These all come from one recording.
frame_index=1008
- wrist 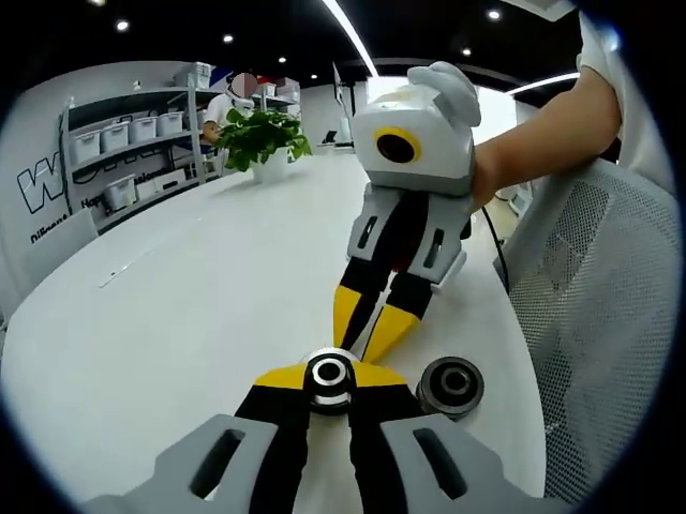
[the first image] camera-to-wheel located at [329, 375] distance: 12.3cm
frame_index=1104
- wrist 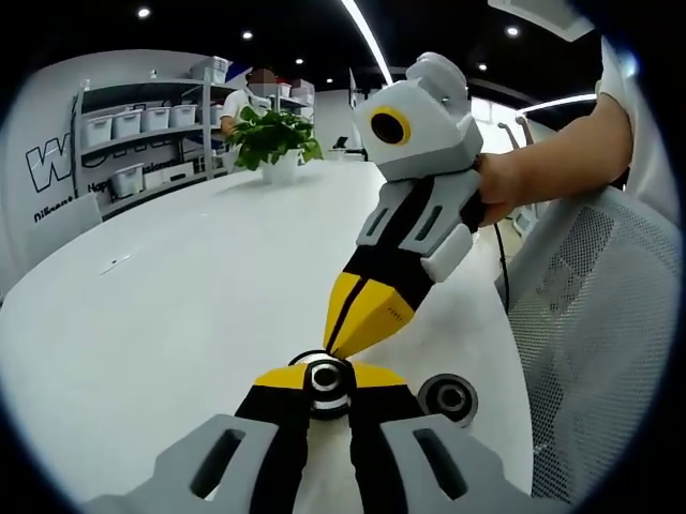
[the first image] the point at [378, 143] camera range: 11.7cm
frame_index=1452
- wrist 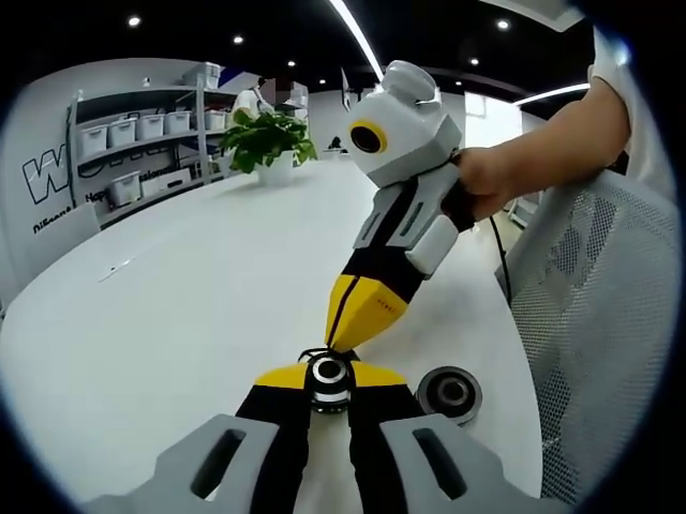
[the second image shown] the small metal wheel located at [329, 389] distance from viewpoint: 11.4cm
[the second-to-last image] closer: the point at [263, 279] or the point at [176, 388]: the point at [176, 388]
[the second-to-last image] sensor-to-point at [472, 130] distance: 10.5cm
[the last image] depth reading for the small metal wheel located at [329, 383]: 11.3cm
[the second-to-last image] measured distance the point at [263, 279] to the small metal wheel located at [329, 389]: 16.5cm
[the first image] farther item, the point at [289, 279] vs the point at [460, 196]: the point at [289, 279]
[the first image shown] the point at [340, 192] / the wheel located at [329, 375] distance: 49.7cm
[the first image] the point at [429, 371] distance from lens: 12.0cm
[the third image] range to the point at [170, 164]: 195.9cm
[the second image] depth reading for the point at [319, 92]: 448.3cm
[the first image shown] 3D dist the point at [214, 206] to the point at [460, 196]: 63.2cm
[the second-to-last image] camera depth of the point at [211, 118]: 187.1cm
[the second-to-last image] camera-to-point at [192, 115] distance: 154.5cm
